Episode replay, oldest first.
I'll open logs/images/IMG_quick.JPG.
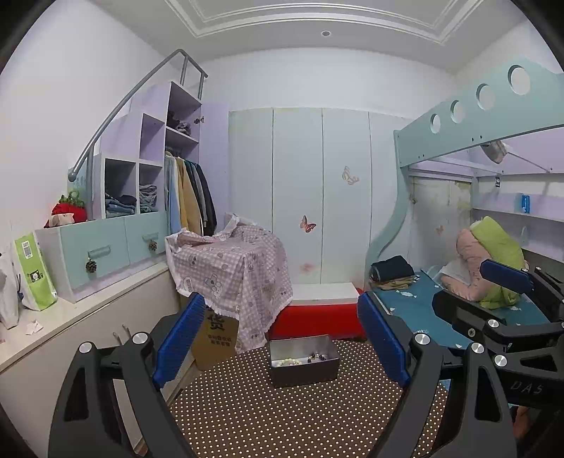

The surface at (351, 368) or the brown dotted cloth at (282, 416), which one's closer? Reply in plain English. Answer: Looks like the brown dotted cloth at (282, 416).
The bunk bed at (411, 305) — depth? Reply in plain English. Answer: About 118.5 cm.
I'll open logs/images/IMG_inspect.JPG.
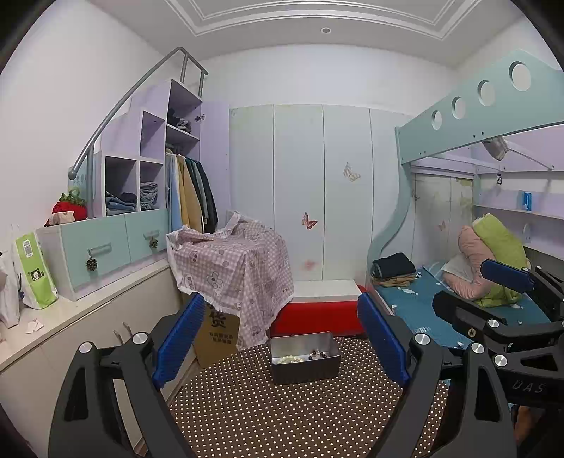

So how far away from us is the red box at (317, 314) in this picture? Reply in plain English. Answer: About 146.9 cm.
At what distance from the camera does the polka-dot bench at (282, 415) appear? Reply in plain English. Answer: It's about 30.0 cm away.
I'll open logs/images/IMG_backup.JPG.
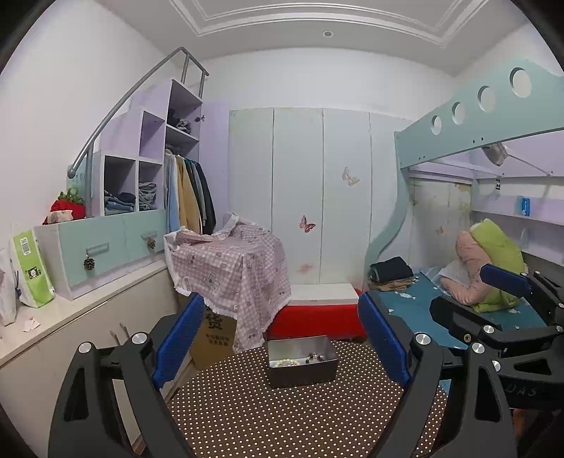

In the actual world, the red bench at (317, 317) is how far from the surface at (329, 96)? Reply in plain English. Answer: Just about 177.5 cm.
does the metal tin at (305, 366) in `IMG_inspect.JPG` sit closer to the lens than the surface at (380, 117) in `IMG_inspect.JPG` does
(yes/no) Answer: yes
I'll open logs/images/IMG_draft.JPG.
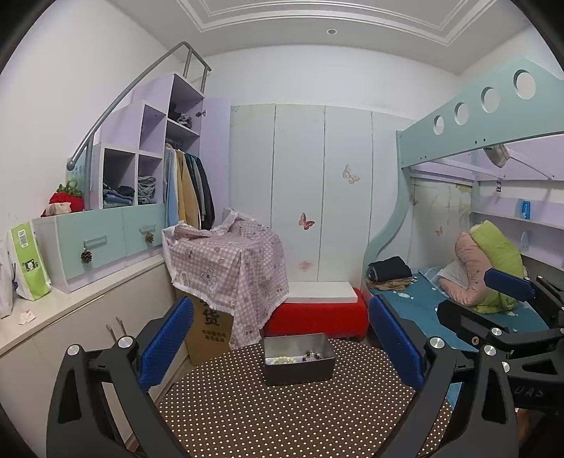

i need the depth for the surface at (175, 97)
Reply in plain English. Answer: Close to 133.8 cm.
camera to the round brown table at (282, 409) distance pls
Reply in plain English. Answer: About 31.3 cm.
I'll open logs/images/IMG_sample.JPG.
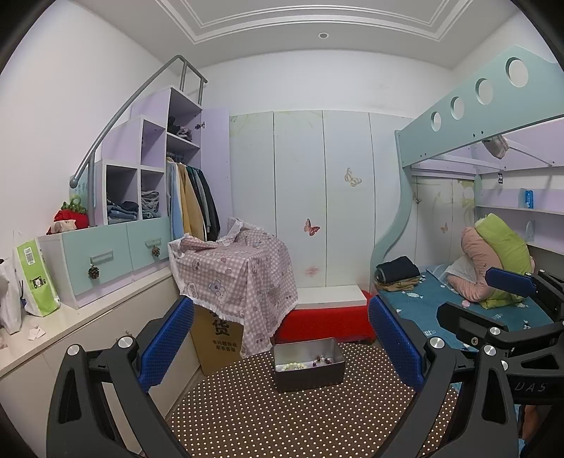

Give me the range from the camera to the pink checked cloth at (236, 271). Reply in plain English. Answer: That's 100.8 cm.
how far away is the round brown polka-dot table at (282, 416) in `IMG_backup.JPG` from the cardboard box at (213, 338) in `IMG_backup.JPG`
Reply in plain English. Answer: ~96.8 cm
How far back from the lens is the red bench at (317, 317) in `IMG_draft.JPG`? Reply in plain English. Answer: That's 146.5 cm.
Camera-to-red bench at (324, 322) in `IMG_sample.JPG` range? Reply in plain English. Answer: About 144.3 cm from the camera.
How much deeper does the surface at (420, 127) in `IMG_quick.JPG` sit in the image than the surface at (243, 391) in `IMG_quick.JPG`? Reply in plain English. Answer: 71.8 cm, approximately.
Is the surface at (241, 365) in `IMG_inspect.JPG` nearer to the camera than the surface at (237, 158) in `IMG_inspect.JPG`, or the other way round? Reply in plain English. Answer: The surface at (241, 365) in `IMG_inspect.JPG` is nearer the lens.
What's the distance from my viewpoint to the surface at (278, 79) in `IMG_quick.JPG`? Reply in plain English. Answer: Maybe 156.3 cm.
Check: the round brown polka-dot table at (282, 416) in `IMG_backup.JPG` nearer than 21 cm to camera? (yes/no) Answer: no
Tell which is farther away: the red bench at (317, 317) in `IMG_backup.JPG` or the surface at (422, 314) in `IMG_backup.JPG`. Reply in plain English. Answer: The farther one is the red bench at (317, 317) in `IMG_backup.JPG`.
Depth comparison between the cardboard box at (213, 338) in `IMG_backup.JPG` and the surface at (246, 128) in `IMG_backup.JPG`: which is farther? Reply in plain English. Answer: That would be the surface at (246, 128) in `IMG_backup.JPG`.
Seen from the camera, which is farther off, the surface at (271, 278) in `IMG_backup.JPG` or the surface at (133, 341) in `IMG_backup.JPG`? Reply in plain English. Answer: The more distant is the surface at (271, 278) in `IMG_backup.JPG`.
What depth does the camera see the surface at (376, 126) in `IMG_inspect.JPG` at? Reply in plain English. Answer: Looks like 153.5 cm.
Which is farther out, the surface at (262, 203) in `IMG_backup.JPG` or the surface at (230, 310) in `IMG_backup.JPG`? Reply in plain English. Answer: The surface at (262, 203) in `IMG_backup.JPG` is the farther one.
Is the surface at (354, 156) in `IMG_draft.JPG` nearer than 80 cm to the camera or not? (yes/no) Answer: no
